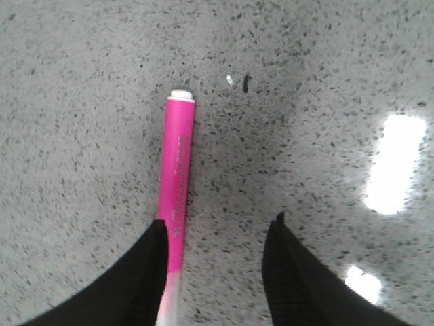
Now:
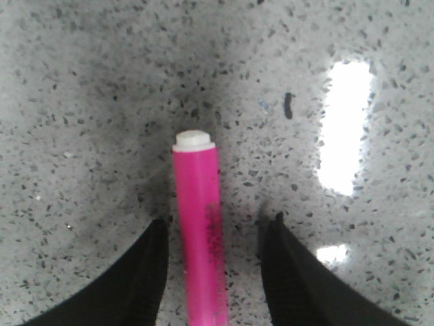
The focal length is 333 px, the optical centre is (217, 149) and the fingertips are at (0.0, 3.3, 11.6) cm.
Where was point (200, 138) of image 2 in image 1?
[185, 94]
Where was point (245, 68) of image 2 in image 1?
[223, 56]
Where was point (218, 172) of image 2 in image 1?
[194, 120]
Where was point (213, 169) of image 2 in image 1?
[190, 115]
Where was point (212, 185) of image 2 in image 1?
[186, 124]
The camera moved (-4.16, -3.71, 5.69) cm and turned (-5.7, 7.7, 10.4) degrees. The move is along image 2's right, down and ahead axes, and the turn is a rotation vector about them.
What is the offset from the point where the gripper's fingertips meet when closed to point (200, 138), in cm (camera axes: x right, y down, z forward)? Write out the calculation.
Same point in image 1: (185, 94)
Lens distortion: small
With the camera's turn undone = (185, 94) rotated by (5.7, -7.7, -10.4) degrees = (125, 69)
Parallax in x = 125 − 200 = -75 px
Pixels from centre = 125 − 217 = -92 px
Depth = (focal length × move right − pixels from centre × move ahead) / parallax = (333 × (-4.16) − (-92) × 5.69) / (-75) = (-1385.28 − (-523.48)) / (-75) = -861.8 / (-75) = 11.5 cm
Right of the camera = (x − centre x) × depth / focal length = (200 − 217) × 11.5 / 333 = -0.6 cm
Down from the camera = (y − centre y) × depth / focal length = (138 − 149) × 11.5 / 333 = -0.4 cm
From the fingertips = (right, down, depth) − fingertips = (-0.6, -0.4, 11.5) − (0.0, 3.3, 11.6) = (-0.6, -3.7, -0.1) cm
Would closing now pinch that exact spot? no
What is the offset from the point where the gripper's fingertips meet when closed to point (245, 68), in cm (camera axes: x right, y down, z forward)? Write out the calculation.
Same point in image 1: (223, 56)
Lens distortion: small
With the camera's turn undone = (223, 56) rotated by (5.7, -7.7, -10.4) degrees = (157, 23)
Parallax in x = 157 − 245 = -88 px
Pixels from centre = 157 − 217 = -60 px
Depth = (focal length × move right − pixels from centre × move ahead) / parallax = (333 × (-4.16) − (-60) × 5.69) / (-88) = (-1385.28 − (-341.4)) / (-88) = -1043.88 / (-88) = 11.9 cm
Right of the camera = (x − centre x) × depth / focal length = (245 − 217) × 11.9 / 333 = 1.0 cm
Down from the camera = (y − centre y) × depth / focal length = (68 − 149) × 11.9 / 333 = -2.9 cm
From the fingertips = (right, down, depth) − fingertips = (1.0, -2.9, 11.9) − (0.0, 3.3, 11.6) = (1.0, -6.2, 0.3) cm
Would closing now pinch that exact spot? no
